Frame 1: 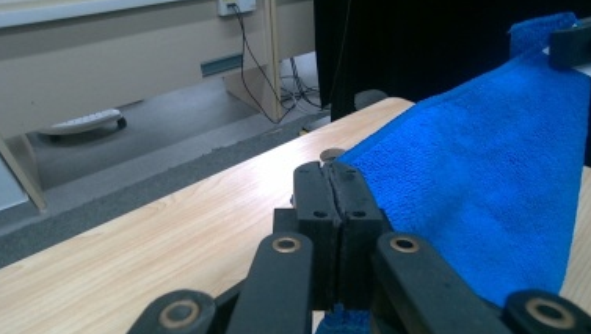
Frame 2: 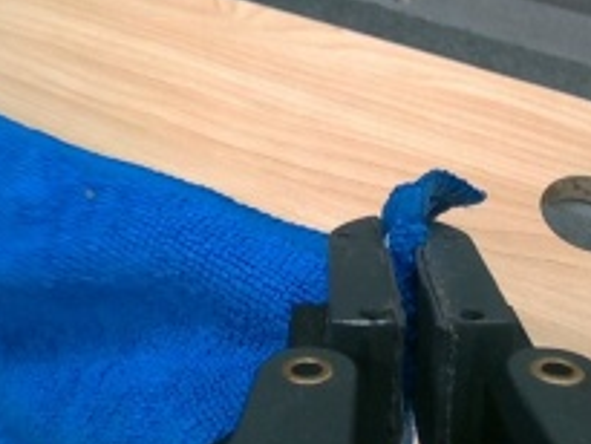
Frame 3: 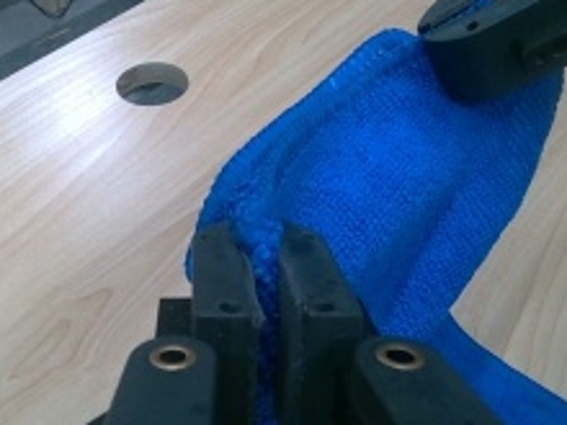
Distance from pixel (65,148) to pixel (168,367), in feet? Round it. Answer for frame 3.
1 ft.
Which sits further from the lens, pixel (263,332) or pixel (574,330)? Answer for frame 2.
Pixel (574,330).
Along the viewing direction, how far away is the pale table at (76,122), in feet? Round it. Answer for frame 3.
1 ft.
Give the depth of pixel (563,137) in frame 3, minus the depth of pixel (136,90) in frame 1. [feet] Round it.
-3 ft.
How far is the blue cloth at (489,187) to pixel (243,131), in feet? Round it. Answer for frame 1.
5 ft.
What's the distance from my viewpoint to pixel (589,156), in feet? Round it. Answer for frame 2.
1 ft.
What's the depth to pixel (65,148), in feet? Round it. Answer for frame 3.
1 ft.
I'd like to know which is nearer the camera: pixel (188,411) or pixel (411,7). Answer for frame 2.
Pixel (188,411).
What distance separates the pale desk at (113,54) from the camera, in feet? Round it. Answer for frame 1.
4 ft.
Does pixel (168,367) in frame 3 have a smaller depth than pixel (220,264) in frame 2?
Yes.
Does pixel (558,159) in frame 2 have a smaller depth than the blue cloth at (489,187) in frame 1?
No.
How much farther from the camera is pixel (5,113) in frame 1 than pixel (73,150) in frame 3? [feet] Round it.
3 ft.
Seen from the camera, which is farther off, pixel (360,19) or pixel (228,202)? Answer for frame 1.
Pixel (360,19).
